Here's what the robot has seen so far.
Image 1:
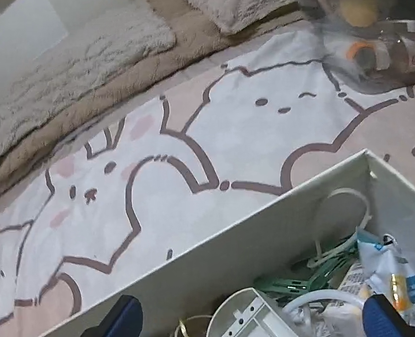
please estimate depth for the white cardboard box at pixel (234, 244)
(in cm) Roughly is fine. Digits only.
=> 15
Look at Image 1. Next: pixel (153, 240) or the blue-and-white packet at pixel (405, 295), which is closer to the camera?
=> blue-and-white packet at pixel (405, 295)
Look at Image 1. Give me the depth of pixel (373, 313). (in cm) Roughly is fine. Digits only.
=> 8
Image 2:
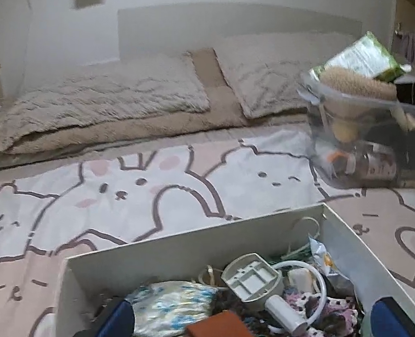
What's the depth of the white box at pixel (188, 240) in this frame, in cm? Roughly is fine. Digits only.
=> 29
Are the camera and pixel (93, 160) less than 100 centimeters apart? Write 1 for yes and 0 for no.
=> 1
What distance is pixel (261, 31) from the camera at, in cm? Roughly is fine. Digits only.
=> 116
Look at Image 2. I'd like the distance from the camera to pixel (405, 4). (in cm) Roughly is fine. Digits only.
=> 112
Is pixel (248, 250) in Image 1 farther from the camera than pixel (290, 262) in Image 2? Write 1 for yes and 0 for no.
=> 0
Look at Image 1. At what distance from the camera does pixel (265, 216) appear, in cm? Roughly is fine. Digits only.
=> 14
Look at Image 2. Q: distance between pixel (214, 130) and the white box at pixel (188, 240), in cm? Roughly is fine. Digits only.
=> 58
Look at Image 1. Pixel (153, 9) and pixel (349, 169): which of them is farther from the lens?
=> pixel (153, 9)
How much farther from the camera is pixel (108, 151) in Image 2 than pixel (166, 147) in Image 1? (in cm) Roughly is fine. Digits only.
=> 32
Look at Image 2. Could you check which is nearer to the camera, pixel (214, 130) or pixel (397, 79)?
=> pixel (397, 79)
